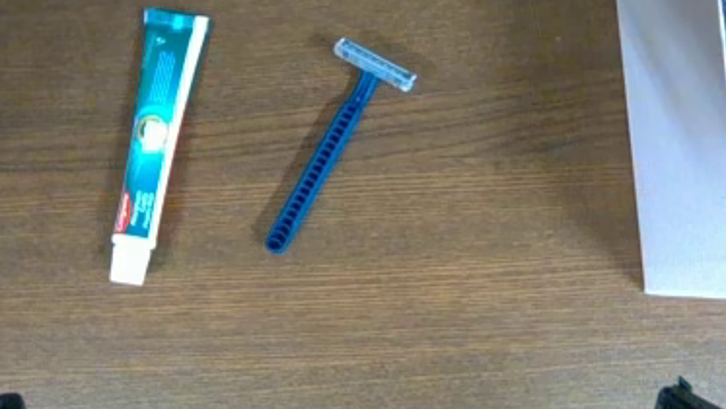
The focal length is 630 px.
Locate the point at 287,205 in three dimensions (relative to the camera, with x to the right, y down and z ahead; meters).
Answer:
(-0.039, 0.000, 0.320)

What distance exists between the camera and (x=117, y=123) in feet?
1.101

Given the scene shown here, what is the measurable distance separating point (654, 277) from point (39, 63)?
0.339 metres

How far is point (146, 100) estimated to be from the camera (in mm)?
321

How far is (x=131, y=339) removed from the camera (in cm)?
32.1

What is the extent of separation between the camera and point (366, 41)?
339 mm

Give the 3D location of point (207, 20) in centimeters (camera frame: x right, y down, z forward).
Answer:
(-8.4, -9.9, 33.7)

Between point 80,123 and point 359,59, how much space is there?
6.05 inches

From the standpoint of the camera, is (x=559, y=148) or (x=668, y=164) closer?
(x=668, y=164)

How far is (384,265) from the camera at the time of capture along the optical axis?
324 mm

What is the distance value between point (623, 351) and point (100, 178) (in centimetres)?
28.3

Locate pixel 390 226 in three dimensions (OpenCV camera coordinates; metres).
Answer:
(0.014, 0.011, 0.326)

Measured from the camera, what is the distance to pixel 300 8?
342mm

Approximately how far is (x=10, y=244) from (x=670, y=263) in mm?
328

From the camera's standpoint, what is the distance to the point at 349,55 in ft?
1.062

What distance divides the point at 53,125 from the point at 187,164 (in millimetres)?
78

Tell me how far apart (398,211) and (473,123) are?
61mm

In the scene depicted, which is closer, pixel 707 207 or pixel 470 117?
pixel 707 207

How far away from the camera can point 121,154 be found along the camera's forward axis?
1.093ft

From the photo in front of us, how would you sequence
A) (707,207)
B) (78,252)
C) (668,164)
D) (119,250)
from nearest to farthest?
(707,207), (668,164), (119,250), (78,252)

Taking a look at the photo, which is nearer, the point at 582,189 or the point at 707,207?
the point at 707,207

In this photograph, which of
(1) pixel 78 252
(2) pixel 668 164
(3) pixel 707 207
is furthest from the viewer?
(1) pixel 78 252

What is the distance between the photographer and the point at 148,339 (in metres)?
0.320
